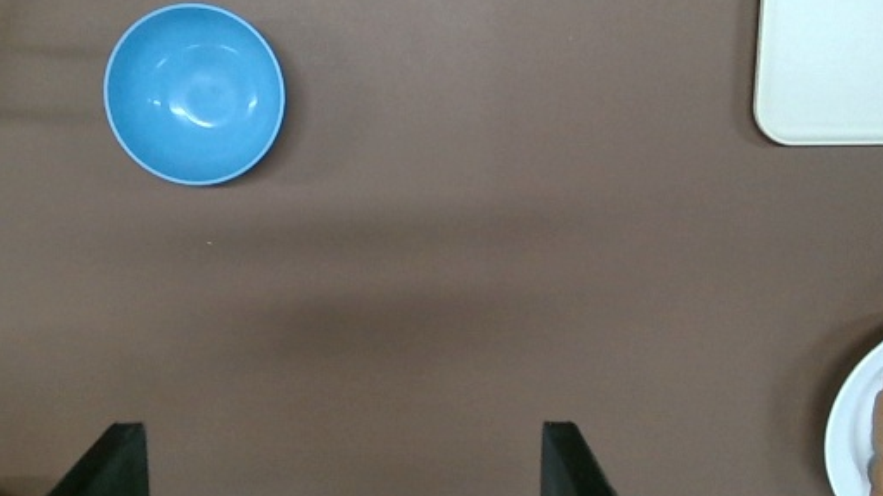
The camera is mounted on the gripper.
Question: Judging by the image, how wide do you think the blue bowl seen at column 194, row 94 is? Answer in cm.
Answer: around 13.7 cm

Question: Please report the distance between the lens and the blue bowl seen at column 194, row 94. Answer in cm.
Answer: around 54.1 cm

